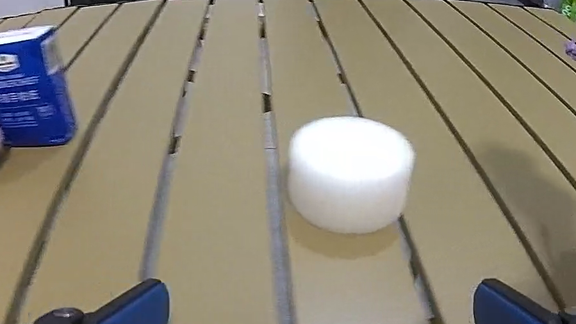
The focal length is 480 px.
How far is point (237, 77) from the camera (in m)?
0.361
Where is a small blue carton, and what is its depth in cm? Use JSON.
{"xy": [25, 88], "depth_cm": 24.5}
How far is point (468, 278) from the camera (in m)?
0.201
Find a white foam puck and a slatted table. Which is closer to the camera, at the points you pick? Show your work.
White foam puck: pixel (350, 181), depth: about 21.2 cm
Slatted table: pixel (223, 98), depth: about 33.3 cm
Compare the depths: 21.2 < 33.3
Answer: white foam puck
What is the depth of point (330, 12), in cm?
51.1
